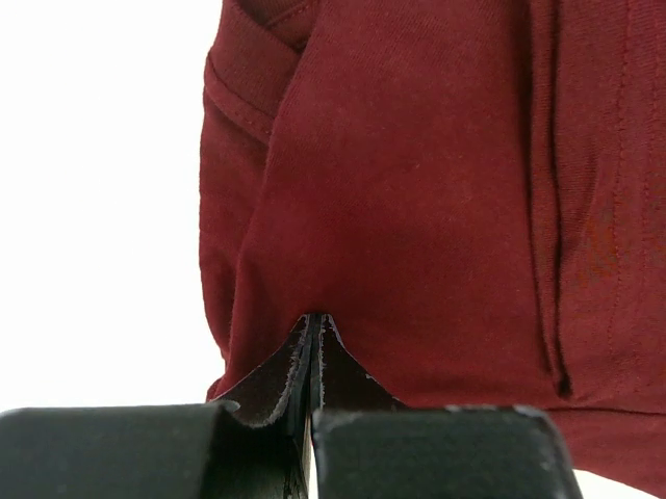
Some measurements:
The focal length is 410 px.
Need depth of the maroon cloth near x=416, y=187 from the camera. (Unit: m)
Roughly 0.110 meters.
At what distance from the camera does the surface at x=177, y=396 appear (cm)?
That's 18.2 centimeters.
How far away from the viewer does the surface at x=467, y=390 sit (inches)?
The camera is 5.6 inches from the surface at x=467, y=390.
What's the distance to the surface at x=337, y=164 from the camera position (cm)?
I'd say 11.0 centimeters.
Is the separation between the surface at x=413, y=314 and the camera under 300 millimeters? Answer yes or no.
yes
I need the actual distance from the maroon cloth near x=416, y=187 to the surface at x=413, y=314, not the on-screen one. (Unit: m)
Roughly 0.043 meters.
